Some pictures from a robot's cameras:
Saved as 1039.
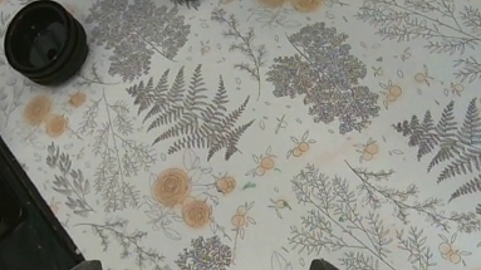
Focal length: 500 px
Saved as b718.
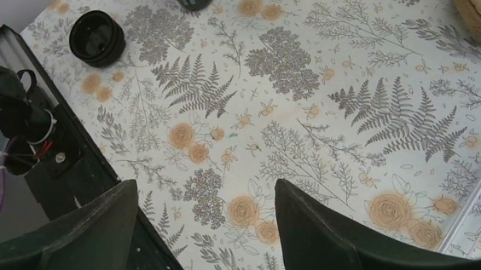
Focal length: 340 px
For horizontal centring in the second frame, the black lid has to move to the right.
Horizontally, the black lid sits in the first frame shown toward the left.
